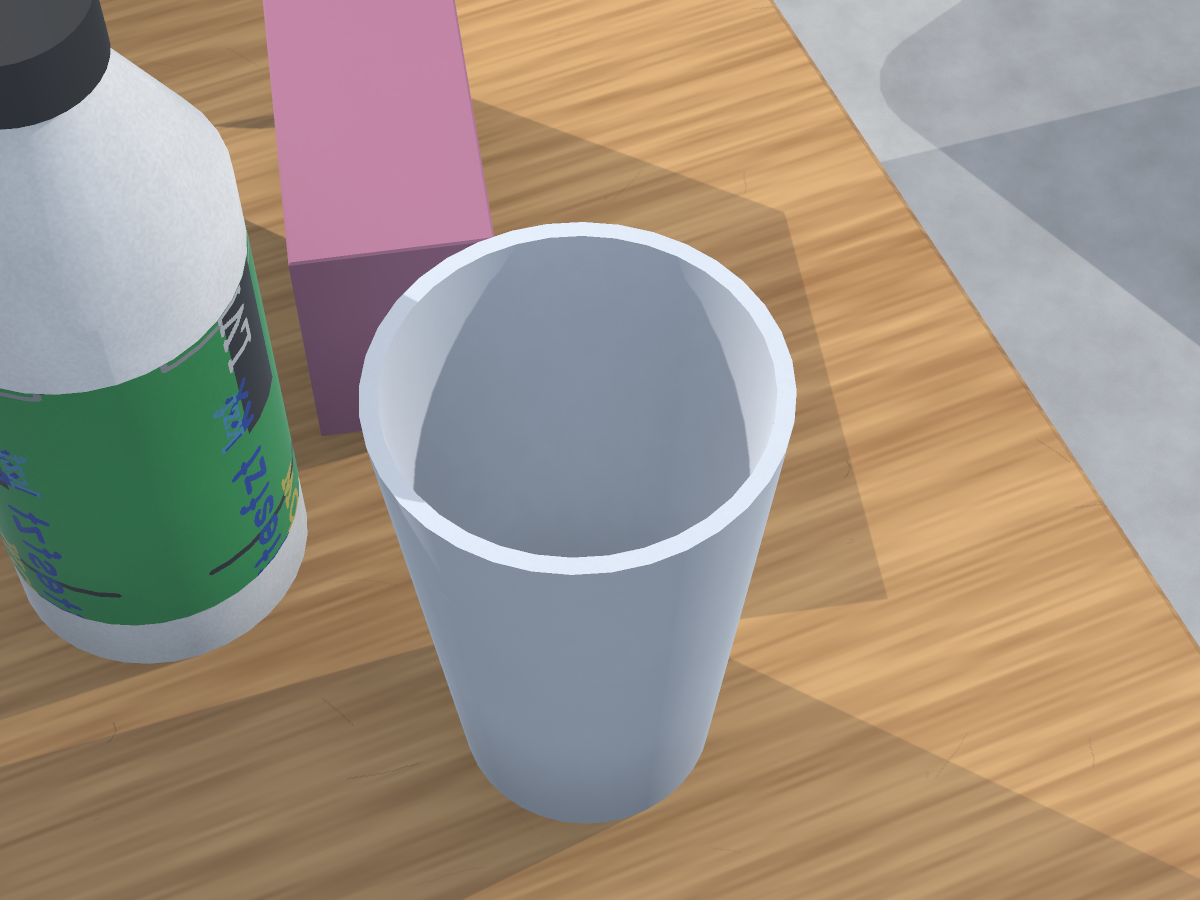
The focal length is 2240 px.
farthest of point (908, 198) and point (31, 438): point (908, 198)
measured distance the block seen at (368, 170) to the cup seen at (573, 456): 7.6 centimetres
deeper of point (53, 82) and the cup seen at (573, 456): the cup seen at (573, 456)
